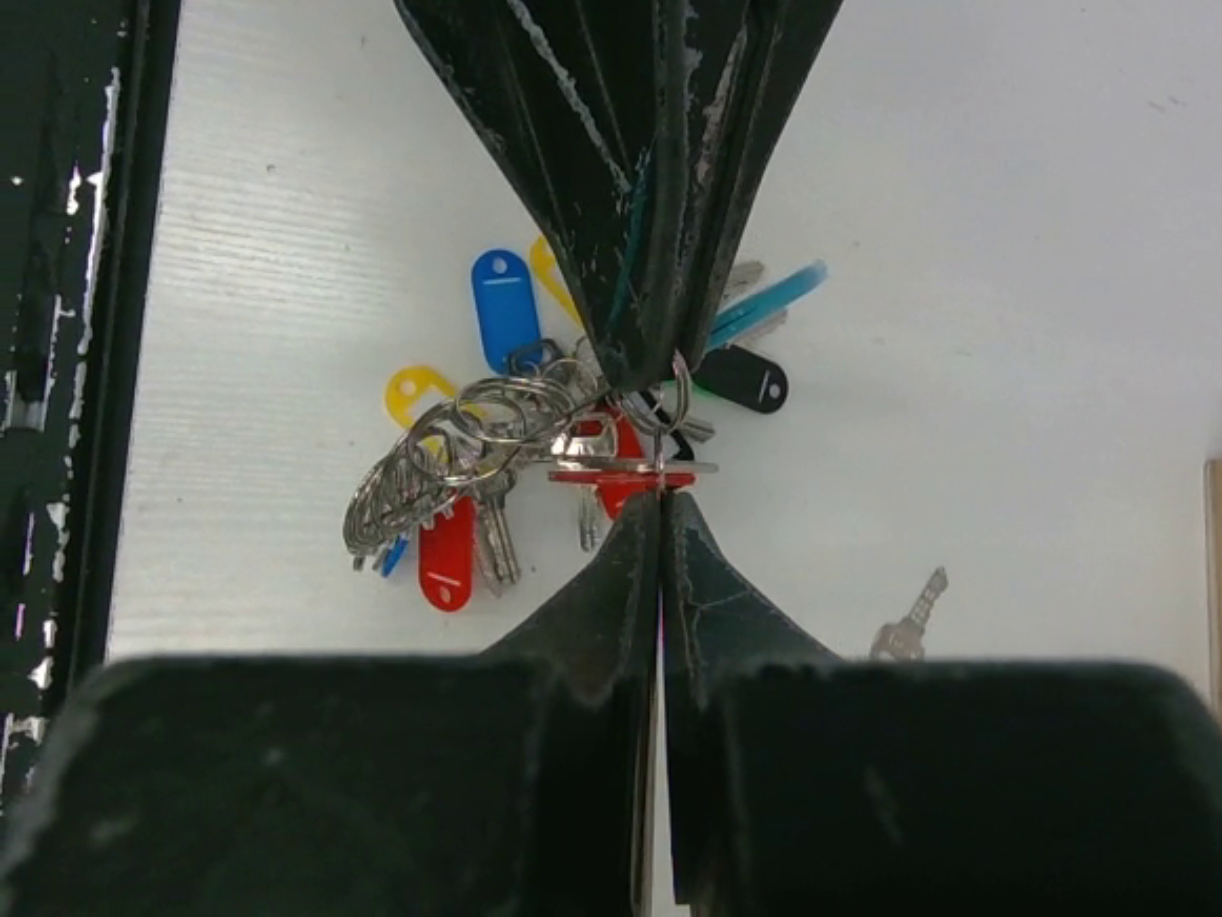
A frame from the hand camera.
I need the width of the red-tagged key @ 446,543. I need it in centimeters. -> 1.8 centimeters
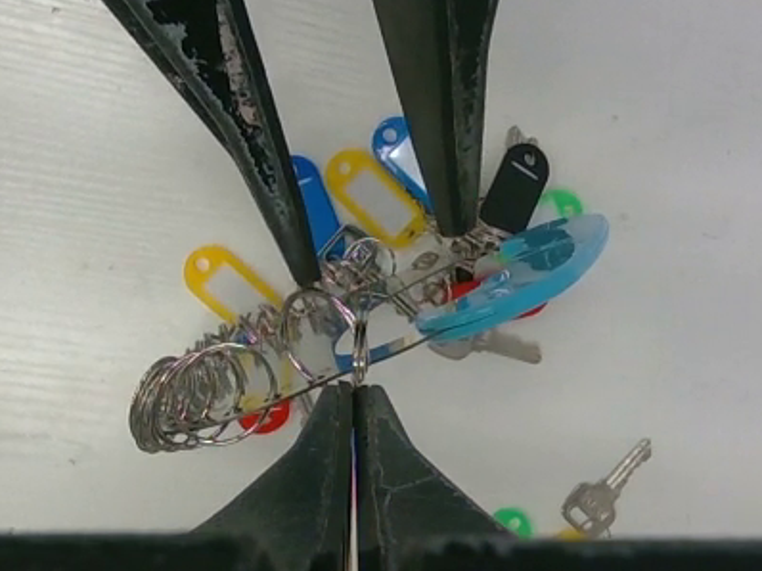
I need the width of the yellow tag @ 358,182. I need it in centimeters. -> 2.2 centimeters
